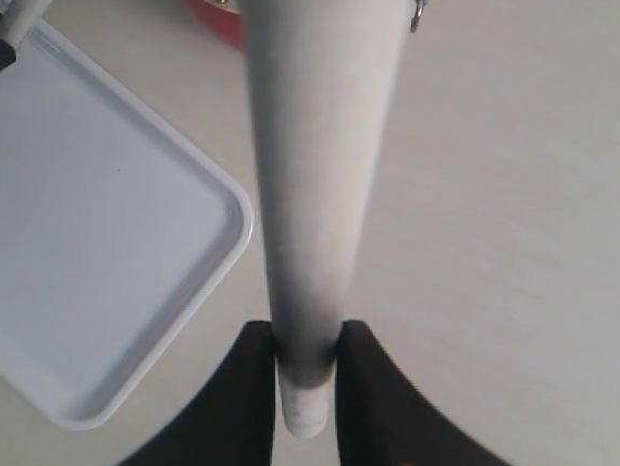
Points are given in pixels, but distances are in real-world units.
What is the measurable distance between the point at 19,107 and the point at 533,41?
308mm

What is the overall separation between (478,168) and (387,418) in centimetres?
24.6

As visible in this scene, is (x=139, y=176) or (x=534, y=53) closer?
(x=534, y=53)

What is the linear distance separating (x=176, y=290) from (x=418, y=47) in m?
0.202

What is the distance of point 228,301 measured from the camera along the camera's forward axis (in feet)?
1.076

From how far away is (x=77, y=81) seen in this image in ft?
1.071

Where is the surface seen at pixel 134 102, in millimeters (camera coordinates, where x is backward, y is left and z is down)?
(-322, 106, -79)

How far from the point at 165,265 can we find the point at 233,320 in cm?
5.4

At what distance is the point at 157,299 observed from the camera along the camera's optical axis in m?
0.333

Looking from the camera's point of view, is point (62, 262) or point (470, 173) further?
point (62, 262)

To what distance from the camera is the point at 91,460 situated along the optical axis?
13.82 inches

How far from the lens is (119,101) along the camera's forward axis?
0.324m

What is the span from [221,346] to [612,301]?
225mm

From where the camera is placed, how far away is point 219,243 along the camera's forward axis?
0.325 metres

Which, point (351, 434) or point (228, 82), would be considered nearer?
point (351, 434)

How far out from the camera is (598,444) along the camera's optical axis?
0.310 metres

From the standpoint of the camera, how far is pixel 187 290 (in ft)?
1.079

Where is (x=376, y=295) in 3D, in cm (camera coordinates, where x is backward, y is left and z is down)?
(-31.7, -3.9, 3.7)

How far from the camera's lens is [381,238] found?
0.313 metres

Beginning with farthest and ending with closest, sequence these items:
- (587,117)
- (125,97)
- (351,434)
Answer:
(125,97)
(587,117)
(351,434)

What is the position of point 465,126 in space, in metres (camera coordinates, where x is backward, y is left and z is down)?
(-0.302, -0.087, -0.060)

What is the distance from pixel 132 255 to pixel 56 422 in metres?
0.118

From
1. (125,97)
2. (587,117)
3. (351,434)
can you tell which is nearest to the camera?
(351,434)
